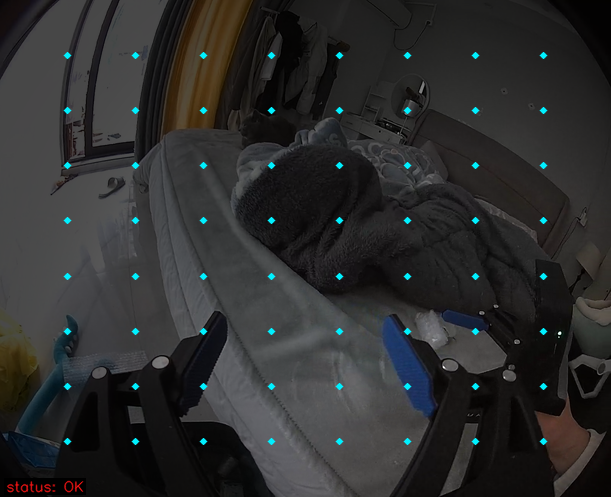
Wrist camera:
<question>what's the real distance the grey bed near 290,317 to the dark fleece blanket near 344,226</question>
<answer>13.3 centimeters</answer>
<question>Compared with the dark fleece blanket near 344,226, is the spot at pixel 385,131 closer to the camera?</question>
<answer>no</answer>
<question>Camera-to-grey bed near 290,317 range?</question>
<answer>27.1 centimeters</answer>
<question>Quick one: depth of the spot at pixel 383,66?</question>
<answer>194.7 centimeters</answer>
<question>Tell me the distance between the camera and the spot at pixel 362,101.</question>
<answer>219.7 centimeters</answer>
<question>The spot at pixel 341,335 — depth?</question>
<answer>26.2 centimeters</answer>
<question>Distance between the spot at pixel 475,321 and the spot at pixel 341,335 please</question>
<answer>15.9 centimeters</answer>
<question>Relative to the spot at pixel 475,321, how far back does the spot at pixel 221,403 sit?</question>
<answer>4.1 centimeters</answer>
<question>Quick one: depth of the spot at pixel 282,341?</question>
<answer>24.3 centimeters</answer>
